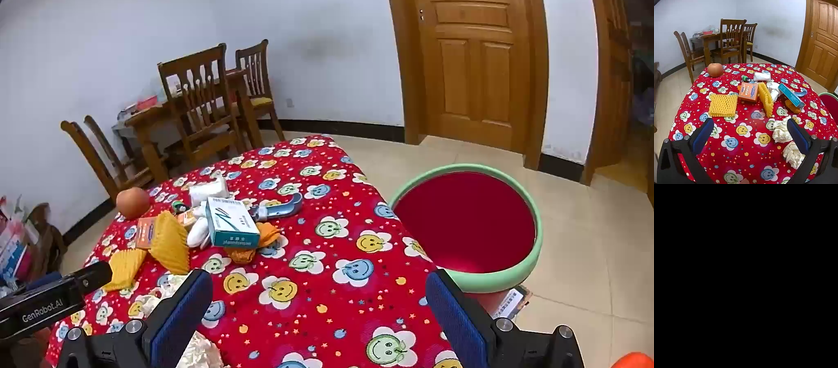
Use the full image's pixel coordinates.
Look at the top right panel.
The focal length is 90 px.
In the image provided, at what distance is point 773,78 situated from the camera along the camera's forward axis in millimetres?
374

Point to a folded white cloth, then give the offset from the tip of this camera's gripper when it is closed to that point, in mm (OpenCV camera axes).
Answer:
(761, 76), offset (54, -98, 206)

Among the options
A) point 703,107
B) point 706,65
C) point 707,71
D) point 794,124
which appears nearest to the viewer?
point 794,124

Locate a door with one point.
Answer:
(824, 41)

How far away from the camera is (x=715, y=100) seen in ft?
0.812

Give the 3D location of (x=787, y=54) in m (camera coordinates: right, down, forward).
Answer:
(0.846, -0.791, 1.532)

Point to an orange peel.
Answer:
(793, 107)

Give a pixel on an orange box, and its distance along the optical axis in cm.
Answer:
[748, 92], 23.1 cm

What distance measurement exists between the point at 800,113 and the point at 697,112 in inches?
12.40

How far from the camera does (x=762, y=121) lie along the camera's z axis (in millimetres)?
208

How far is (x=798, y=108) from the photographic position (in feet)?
0.689

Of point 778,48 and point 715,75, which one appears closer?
point 715,75

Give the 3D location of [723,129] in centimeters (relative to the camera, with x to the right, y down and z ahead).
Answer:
(-5.7, 9.0, 19.3)

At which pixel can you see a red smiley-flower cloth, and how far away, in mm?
(746,135), 181 mm

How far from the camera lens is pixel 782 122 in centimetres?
17.0

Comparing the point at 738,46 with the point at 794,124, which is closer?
the point at 794,124

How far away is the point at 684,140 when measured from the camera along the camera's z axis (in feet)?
0.180

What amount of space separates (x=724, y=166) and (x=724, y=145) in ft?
0.161

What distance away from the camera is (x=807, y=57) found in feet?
4.481

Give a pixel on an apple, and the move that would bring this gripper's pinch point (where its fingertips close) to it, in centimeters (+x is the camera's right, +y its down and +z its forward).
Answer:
(715, 70), offset (-14.0, -13.3, 22.7)

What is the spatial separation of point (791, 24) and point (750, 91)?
1.766 meters

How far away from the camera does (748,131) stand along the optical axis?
191mm

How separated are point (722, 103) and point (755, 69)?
26.4 cm
